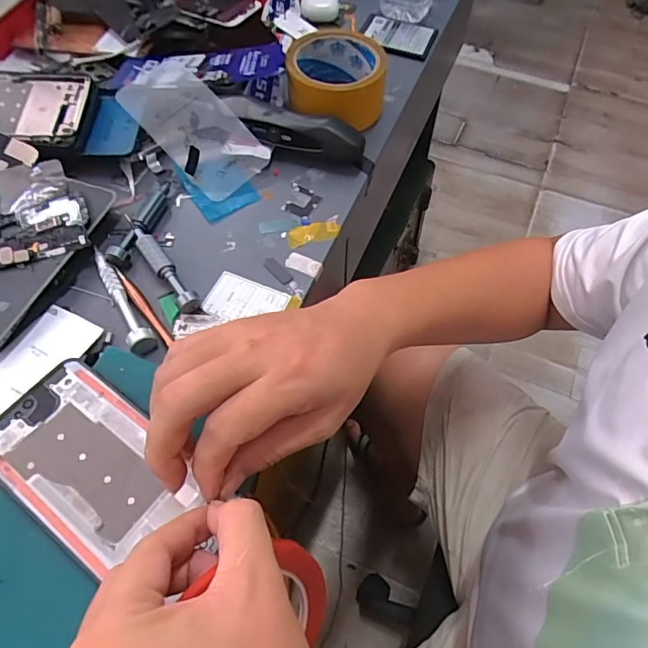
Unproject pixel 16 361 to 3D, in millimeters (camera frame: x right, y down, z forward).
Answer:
(-212, 26, 335)

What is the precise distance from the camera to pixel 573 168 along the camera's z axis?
1420 mm

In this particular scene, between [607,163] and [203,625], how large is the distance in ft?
5.572

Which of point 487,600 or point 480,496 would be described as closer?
point 487,600

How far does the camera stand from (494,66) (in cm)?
168.5

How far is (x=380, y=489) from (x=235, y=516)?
817 mm

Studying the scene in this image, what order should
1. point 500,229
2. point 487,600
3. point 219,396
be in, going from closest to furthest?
point 219,396, point 487,600, point 500,229

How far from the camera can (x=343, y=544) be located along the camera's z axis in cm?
93.4

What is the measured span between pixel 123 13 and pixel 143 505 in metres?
0.518

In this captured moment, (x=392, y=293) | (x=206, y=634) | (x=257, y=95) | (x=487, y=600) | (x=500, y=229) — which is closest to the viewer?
(x=206, y=634)

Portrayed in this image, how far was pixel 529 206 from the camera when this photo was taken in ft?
4.441

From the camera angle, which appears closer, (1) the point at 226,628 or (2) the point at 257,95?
(1) the point at 226,628

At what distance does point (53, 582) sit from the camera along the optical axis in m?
0.256

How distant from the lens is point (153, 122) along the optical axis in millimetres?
419

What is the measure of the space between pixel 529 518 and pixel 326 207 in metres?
0.297

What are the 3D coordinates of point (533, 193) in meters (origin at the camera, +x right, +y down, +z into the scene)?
(0.646, -0.403, 1.377)

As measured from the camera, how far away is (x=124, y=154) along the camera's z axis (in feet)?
1.358

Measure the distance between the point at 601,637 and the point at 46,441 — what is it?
31.8cm

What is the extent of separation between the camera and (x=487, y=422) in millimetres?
525

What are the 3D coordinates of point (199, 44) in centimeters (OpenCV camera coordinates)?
(-14.1, -31.9, 53.5)

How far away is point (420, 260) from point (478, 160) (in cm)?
48.5

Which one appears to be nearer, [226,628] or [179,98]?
[226,628]

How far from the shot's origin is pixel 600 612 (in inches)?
8.60
